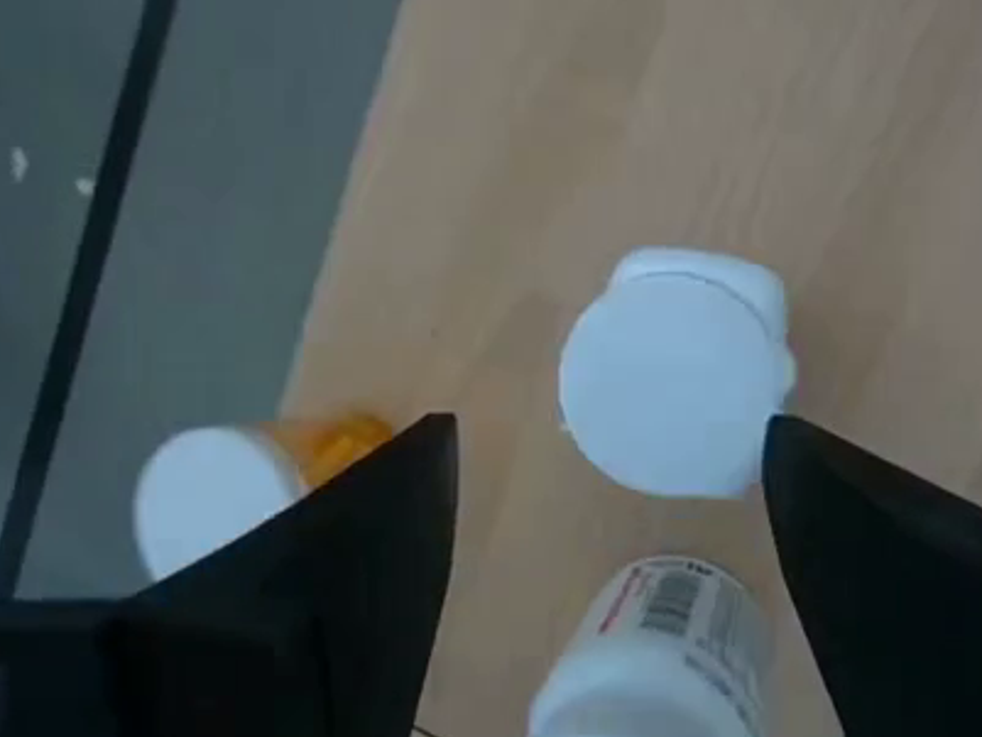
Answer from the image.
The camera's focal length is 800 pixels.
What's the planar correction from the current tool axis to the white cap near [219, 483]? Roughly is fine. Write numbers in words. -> left eighty-eight millimetres and down forty-two millimetres
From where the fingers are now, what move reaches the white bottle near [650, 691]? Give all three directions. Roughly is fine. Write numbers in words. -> right eight millimetres, down sixty millimetres and forward nineteen millimetres
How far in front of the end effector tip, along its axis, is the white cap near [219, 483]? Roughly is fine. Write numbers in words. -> sixty-three millimetres
